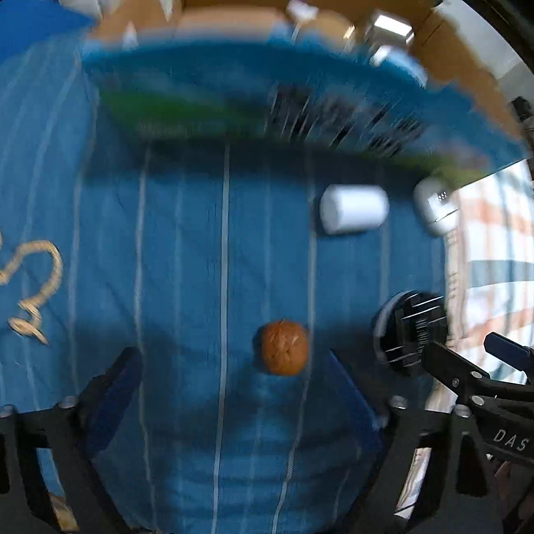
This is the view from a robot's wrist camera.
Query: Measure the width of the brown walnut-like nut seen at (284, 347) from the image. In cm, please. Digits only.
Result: 3.4
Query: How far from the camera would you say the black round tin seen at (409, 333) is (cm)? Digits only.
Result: 15.4
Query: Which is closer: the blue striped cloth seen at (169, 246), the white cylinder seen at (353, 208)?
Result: white cylinder
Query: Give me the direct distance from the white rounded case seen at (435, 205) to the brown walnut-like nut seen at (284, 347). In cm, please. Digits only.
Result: 18.1
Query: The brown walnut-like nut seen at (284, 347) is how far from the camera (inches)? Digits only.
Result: 6.2
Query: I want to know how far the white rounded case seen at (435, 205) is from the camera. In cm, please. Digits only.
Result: 16.1
